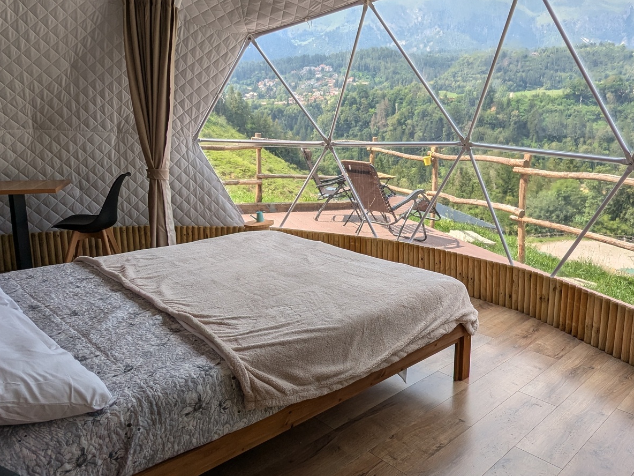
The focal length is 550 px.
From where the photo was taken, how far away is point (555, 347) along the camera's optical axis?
3657 millimetres

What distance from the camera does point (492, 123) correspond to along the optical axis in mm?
4681

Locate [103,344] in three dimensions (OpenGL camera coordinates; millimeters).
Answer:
(-873, -436, -2403)

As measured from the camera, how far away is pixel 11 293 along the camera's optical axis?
3.03 metres

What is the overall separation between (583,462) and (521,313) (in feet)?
6.16

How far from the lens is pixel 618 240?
170 inches

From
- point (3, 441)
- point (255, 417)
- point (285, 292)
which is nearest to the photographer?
point (3, 441)

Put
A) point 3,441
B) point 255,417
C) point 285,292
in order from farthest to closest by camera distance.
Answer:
point 285,292, point 255,417, point 3,441

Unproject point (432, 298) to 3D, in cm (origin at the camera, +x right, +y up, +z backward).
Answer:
(63, -33, -294)

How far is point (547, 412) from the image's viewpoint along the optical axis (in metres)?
2.87

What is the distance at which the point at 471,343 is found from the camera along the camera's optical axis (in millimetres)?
3723

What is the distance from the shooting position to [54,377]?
75.3 inches

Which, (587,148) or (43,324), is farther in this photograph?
(587,148)

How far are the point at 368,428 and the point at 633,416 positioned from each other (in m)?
1.41

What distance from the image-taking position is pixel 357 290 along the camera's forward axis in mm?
2935

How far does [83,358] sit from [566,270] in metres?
4.20

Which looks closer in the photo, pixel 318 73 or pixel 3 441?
pixel 3 441

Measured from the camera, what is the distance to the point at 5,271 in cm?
523

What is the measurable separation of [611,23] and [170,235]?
416 centimetres

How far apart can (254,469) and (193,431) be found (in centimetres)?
58

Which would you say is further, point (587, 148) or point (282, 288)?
point (587, 148)

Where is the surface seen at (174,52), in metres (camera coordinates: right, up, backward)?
(-1.25, 1.65, -5.00)

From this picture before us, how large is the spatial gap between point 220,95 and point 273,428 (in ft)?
14.2
